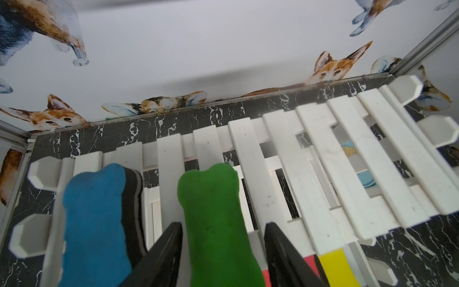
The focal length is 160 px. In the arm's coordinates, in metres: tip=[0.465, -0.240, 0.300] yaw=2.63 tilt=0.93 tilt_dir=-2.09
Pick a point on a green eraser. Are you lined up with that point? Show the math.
Green eraser: at (213, 218)
Going straight down, the gripper lands at: (224, 230)
Offset right in the image ≈ -0.007 m
Offset up in the image ≈ 0.006 m
Image right, in the arm's axes = (cos(yaw), sin(yaw)) = (cos(2.63), sin(2.63)) = (-0.872, 0.490)
Image up, in the arm's axes = (-sin(yaw), cos(yaw)) = (-0.490, -0.872)
Move = offset right * image right + offset up * image up = -0.007 * (-0.872, 0.490) + 0.006 * (-0.490, -0.872) = (0.003, -0.009) m
Target = tip + move = (0.465, -0.240) + (0.003, -0.009) = (0.468, -0.249) m
Distance to move = sqrt(0.003^2 + (-0.009)^2) = 0.009 m
Lined up (within 0.02 m)? 0.009 < 0.02, so yes
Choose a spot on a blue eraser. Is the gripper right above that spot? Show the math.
Blue eraser: at (94, 218)
Going straight down, the gripper lands at: (224, 230)
Offset right in the image ≈ -0.072 m
Offset up in the image ≈ 0.006 m
Image right, in the arm's axes = (cos(yaw), sin(yaw)) = (cos(2.63), sin(2.63)) = (-0.872, 0.490)
Image up, in the arm's axes = (-sin(yaw), cos(yaw)) = (-0.490, -0.872)
Move = offset right * image right + offset up * image up = -0.072 * (-0.872, 0.490) + 0.006 * (-0.490, -0.872) = (0.060, -0.041) m
Target = tip + move = (0.465, -0.240) + (0.060, -0.041) = (0.525, -0.281) m
Distance to move = sqrt(0.060^2 + (-0.041)^2) = 0.073 m
Lined up (within 0.02 m)? 0.073 >= 0.02, so no
